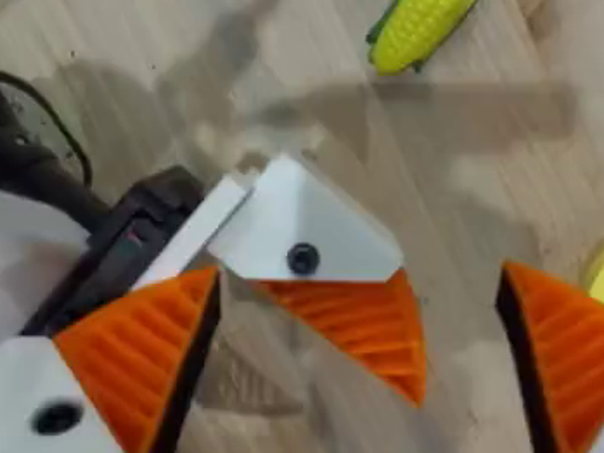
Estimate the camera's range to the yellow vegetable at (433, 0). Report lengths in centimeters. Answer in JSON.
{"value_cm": 32.1}
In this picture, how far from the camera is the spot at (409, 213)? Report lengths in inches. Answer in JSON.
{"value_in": 14.7}
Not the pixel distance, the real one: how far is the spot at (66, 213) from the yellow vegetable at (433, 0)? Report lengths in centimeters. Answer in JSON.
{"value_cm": 21.2}
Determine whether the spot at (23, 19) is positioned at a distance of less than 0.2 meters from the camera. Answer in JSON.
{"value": false}
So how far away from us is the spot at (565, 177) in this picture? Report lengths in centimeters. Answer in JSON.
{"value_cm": 36.0}
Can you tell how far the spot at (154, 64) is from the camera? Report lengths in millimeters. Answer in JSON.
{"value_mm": 373}
